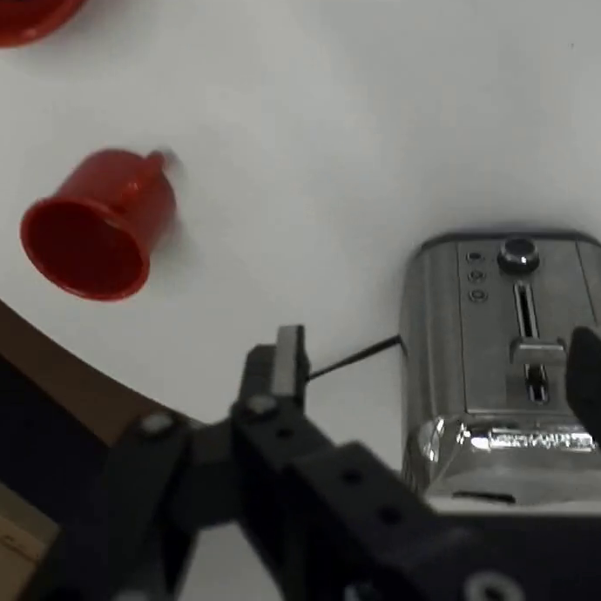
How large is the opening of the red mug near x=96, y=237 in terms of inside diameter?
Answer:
about 81 mm
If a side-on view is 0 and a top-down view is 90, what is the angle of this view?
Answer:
about 47 deg
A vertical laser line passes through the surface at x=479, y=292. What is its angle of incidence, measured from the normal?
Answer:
about 81 deg
